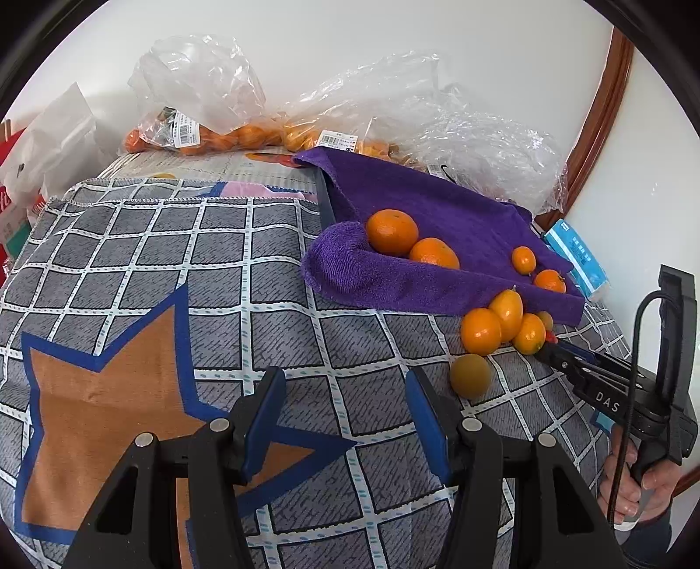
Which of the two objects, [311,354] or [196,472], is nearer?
[196,472]

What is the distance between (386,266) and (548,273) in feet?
0.76

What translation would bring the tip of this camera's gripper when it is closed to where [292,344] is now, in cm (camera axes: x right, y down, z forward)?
(-2.7, -1.4, 0.3)

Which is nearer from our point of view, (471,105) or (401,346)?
(401,346)

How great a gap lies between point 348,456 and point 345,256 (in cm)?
10.1

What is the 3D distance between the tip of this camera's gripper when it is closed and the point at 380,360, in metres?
0.03

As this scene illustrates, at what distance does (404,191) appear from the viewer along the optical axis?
31.4cm

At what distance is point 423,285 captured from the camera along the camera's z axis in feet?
0.54

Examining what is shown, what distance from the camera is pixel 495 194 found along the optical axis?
15.51 inches

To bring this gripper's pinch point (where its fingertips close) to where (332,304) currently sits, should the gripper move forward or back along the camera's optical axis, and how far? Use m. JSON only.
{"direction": "forward", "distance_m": 0.036}

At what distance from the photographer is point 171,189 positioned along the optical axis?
200 mm

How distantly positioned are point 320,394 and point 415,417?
0.05 meters

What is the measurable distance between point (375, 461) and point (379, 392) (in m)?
0.04

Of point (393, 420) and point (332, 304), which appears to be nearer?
point (393, 420)

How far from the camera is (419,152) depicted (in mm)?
342

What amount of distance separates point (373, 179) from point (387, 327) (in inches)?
8.18

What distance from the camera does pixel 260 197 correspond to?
0.729 ft

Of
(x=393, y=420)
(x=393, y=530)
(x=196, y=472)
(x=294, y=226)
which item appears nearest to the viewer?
(x=196, y=472)

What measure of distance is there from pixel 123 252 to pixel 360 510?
21.2 centimetres

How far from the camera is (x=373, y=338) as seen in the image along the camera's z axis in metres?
0.16

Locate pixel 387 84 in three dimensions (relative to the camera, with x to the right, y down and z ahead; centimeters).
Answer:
(6.3, -32.9, 29.9)

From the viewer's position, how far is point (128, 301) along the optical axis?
0.12 m

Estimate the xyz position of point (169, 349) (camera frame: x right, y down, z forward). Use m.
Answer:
(-0.087, 0.022, 0.111)

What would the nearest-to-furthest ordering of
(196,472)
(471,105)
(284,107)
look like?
(196,472) < (284,107) < (471,105)

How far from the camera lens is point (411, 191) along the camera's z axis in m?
0.32

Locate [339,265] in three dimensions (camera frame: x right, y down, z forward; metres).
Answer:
(-0.003, -0.022, 0.149)

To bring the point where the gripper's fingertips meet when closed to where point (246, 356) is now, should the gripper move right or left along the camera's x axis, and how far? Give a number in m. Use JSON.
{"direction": "left", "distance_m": 0.048}
